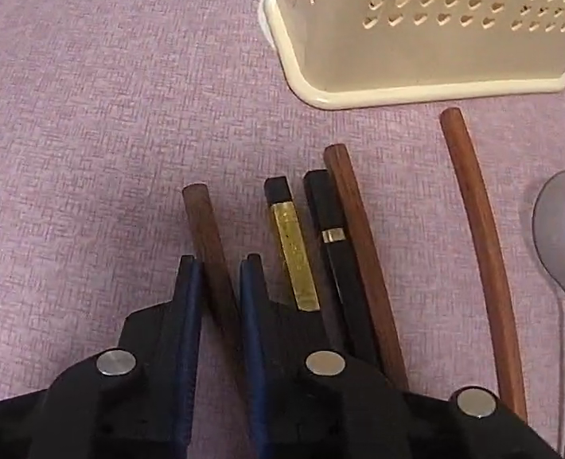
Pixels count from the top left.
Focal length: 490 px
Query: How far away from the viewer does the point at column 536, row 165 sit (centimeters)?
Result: 16.8 centimeters
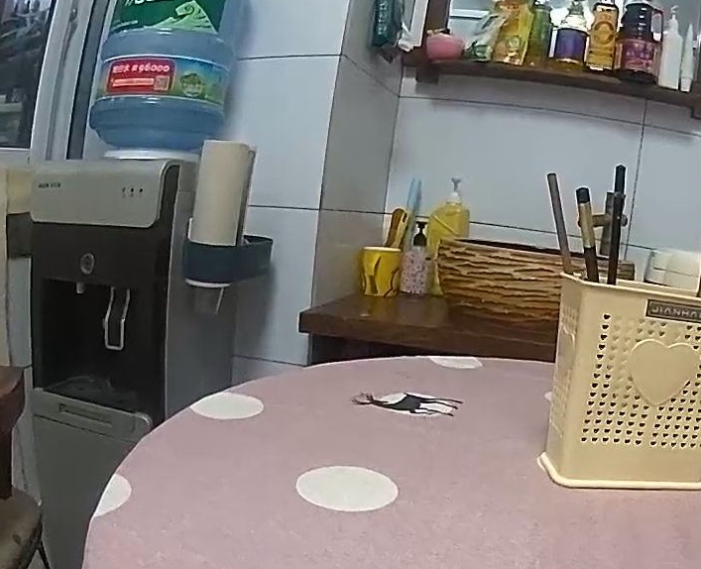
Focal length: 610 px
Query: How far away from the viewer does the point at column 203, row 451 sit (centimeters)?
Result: 45.6 centimeters
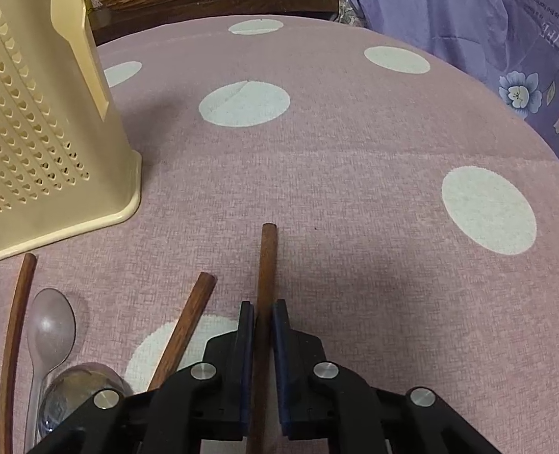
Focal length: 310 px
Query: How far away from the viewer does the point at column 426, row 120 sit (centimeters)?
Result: 21.2 centimeters
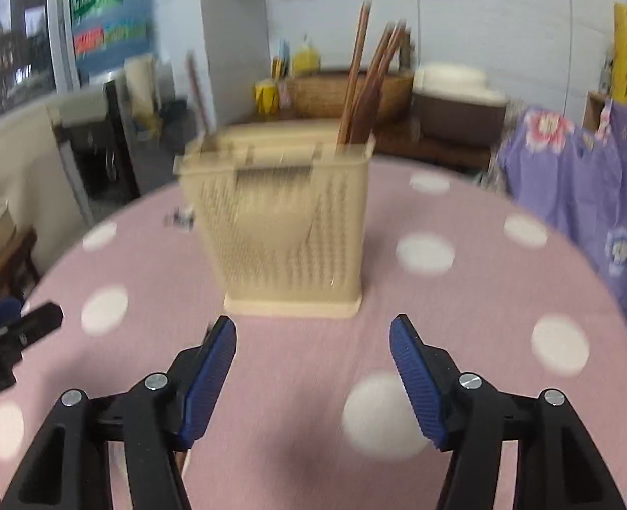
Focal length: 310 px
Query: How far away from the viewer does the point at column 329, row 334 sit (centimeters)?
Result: 27.1 centimeters
